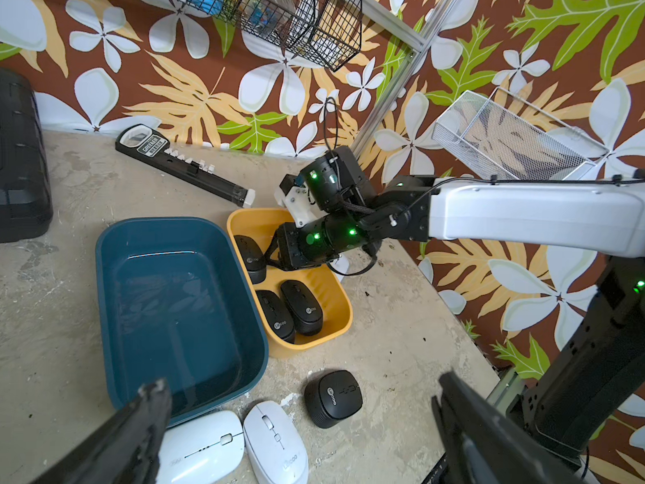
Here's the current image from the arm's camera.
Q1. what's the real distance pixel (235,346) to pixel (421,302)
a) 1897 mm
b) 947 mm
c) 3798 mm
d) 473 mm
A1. d) 473 mm

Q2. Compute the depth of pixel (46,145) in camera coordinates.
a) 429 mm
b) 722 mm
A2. a) 429 mm

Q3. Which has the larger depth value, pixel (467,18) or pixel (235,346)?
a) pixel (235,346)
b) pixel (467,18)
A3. b) pixel (467,18)

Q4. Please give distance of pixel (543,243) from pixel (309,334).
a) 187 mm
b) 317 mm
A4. b) 317 mm

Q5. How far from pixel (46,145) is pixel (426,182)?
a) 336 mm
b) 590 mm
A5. b) 590 mm

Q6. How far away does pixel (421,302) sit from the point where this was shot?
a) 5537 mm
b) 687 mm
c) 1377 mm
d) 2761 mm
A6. b) 687 mm

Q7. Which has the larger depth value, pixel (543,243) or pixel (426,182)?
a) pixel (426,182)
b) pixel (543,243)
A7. a) pixel (426,182)

